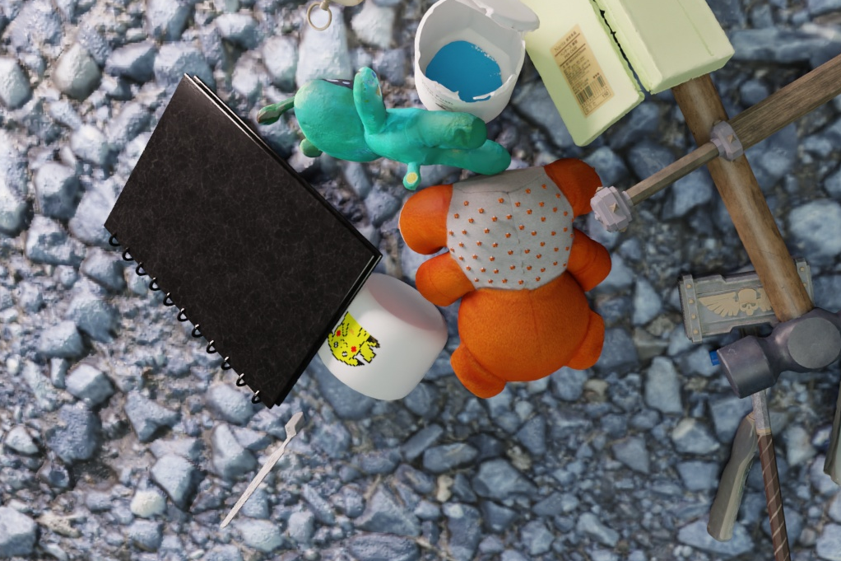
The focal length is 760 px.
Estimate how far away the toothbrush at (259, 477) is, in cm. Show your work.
Edges: (303, 413), (219, 527)
True size across the line of sight ≈ 11.6 cm
Size in pixels = √((303 − 219)² + (527 − 413)²) = 142 px
Depth = focal length × true size ÷ size in pixels = 760 × 11.6 ÷ 142 = 62.1 cm
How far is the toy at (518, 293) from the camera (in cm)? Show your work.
Edges: (480, 176), (540, 379)
True size across the line of sight ≈ 16.7 cm
Size in pixels = √((540 − 480)² + (379 − 176)²) = 212 px
Depth = focal length × true size ÷ size in pixels = 760 × 16.7 ÷ 212 = 59.9 cm
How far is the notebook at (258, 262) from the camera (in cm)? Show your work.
Edges: (140, 156), (328, 336)
True size across the line of sight ≈ 21.1 cm
Size in pixels = √((328 − 140)² + (336 − 156)²) = 260 px
Depth = focal length × true size ÷ size in pixels = 760 × 21.1 ÷ 260 = 61.7 cm
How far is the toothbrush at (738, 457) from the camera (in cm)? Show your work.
Edges: (766, 396), (712, 537)
True size across the line of sight ≈ 13.0 cm
Size in pixels = √((766 − 712)² + (537 − 396)²) = 151 px
Depth = focal length × true size ÷ size in pixels = 760 × 13.0 ÷ 151 = 65.4 cm
